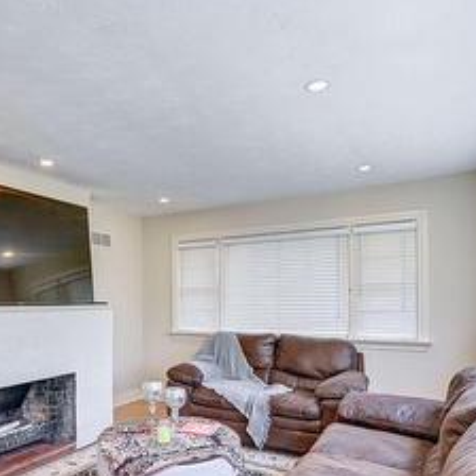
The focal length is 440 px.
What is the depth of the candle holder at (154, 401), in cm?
309.0
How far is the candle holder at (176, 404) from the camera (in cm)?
300.8
